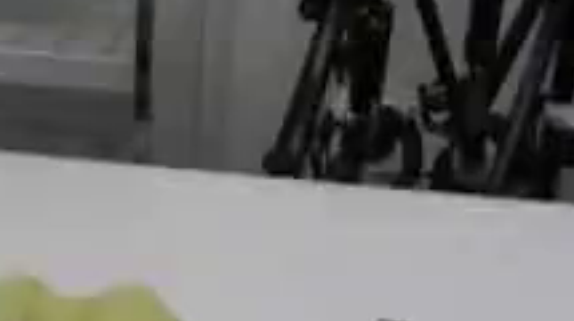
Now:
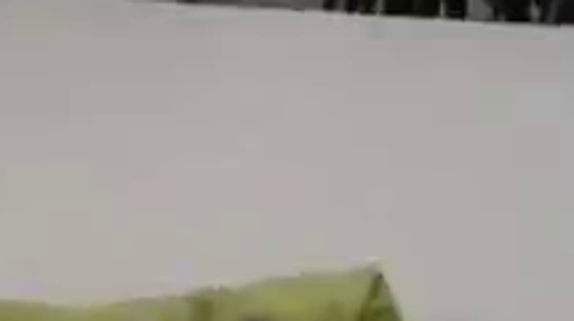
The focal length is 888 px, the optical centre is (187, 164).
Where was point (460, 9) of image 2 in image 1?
[416, 145]
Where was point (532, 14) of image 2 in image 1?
[487, 152]
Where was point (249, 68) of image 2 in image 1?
[188, 242]
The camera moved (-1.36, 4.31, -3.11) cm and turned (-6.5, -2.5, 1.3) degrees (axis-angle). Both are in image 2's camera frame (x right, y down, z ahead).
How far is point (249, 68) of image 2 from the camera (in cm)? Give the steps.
Match in image 1: (188, 242)
Lens distortion: small
Without the rotation = (188, 242) rotated by (6.5, 2.5, -1.3) degrees = (227, 141)
Shift in y = 141 - 68 = 73 px
Pixels from centre = 141 - 164 = -23 px
Depth = (focal length · move down - pixels from centre · move ahead) / shift = (888 · 4.31 - (-23) · (-3.11)) / 73 = (3827.28 - 71.53) / 73 = 3755.75 / 73 = 51.4 cm
